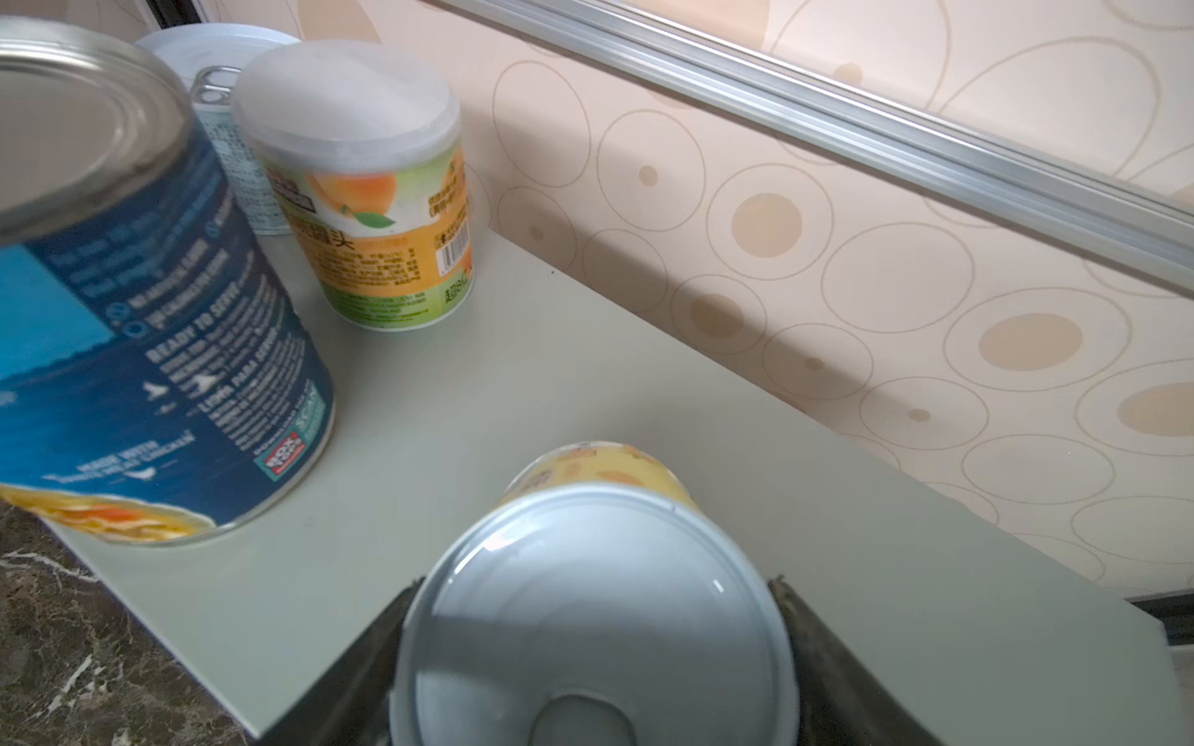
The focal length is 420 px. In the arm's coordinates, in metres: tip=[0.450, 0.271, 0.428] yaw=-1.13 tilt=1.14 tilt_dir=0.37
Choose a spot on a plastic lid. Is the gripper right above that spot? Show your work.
Plastic lid: at (342, 107)
Where the gripper would land: (566, 645)
Gap right in the picture: about -0.092 m
Gap up in the picture: about 0.137 m
Picture right, in the arm's axes = (cos(yaw), sin(yaw)) = (cos(-1.13), sin(-1.13)) = (0.427, -0.904)
Picture up, in the arm's axes = (-sin(yaw), cos(yaw)) = (0.904, 0.427)
Move = gap right * picture right + gap up * picture up = -0.092 * (0.427, -0.904) + 0.137 * (0.904, 0.427) = (0.085, 0.142) m
Target = tip + move = (0.450, 0.271) + (0.085, 0.142) = (0.535, 0.413) m
Distance to move = sqrt(0.085^2 + 0.142^2) = 0.165 m
Lined up (within 0.02 m)? 0.165 >= 0.02, so no
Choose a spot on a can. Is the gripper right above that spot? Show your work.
Can: at (168, 382)
Where the gripper would land: (566, 645)
Gap right in the picture: about -0.103 m
Gap up in the picture: about 0.041 m
Picture right, in the arm's axes = (cos(yaw), sin(yaw)) = (cos(-1.13), sin(-1.13)) = (0.427, -0.904)
Picture up, in the arm's axes = (-sin(yaw), cos(yaw)) = (0.904, 0.427)
Move = gap right * picture right + gap up * picture up = -0.103 * (0.427, -0.904) + 0.041 * (0.904, 0.427) = (-0.007, 0.111) m
Target = tip + move = (0.450, 0.271) + (-0.007, 0.111) = (0.443, 0.382) m
Distance to move = sqrt((-0.007)^2 + 0.111^2) = 0.111 m
Lined up (within 0.02 m)? 0.111 >= 0.02, so no
